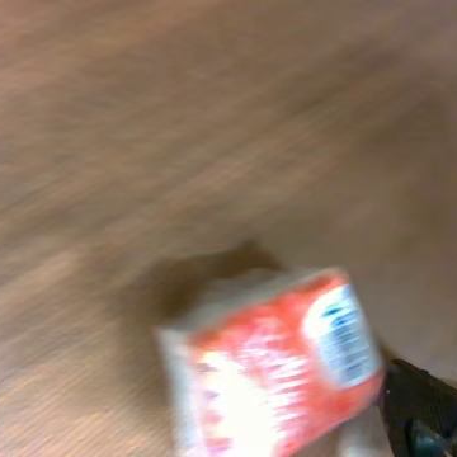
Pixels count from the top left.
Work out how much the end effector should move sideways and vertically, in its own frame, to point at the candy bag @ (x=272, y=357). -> Right 3.0 cm, down 2.6 cm
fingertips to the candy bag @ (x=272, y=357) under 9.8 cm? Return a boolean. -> True
